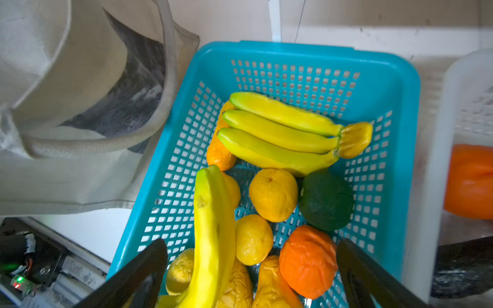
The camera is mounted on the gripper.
[request] I need the image direction: is the round yellow-orange fruit located at (273, 190) up or down from the yellow banana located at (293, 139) in this shot?
[reply] down
[request] In image coordinates, is the blue basket located at (348, 85) located right or left of the round yellow-orange fruit located at (273, 190)?
[reply] right
[request] To reach the blue basket located at (348, 85), which vertical direction in the picture must the yellow banana travel?
[reply] up
[request] is the yellow banana sitting to the left of the fingers? (yes/no)
[reply] no
